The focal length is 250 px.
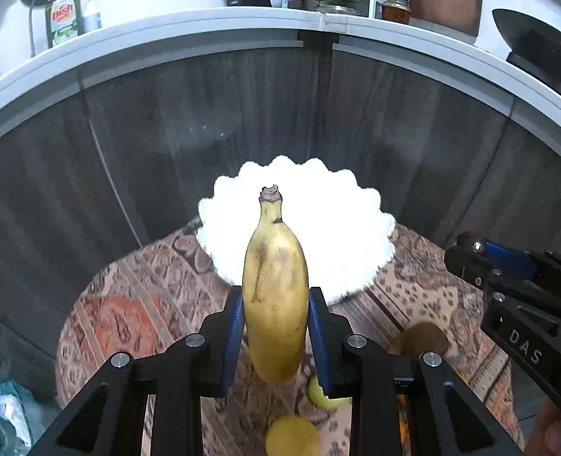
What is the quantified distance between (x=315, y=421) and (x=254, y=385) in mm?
82

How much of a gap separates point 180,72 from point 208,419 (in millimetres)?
458

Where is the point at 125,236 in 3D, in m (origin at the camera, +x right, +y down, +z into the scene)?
(-0.286, 0.016, 0.409)

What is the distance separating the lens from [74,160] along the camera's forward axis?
0.885ft

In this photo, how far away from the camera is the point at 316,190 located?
0.441m

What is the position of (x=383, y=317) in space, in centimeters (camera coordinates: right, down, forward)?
(14.3, 12.2, 31.6)

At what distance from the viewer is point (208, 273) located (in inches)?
13.96

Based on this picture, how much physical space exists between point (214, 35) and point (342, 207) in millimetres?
353

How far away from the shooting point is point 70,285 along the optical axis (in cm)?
36.4

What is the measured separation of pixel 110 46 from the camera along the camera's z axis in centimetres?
20.0

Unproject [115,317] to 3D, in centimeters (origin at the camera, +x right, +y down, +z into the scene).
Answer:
(-23.0, 12.6, 28.6)

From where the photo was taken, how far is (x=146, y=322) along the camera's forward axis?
290 mm

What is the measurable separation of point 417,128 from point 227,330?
16.89 inches

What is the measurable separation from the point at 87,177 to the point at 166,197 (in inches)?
6.09

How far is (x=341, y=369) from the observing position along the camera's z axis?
6.6cm

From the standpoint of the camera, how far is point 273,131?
19.85 inches

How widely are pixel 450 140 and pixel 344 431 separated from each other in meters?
0.434

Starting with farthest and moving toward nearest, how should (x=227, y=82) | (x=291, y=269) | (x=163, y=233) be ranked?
(x=163, y=233) > (x=227, y=82) > (x=291, y=269)

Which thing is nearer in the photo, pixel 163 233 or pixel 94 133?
pixel 94 133

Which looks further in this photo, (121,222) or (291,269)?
(121,222)

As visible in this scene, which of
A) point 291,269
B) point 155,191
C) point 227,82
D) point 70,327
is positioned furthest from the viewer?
point 155,191

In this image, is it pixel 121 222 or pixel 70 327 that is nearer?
pixel 70 327

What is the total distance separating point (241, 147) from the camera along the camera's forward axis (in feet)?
1.558
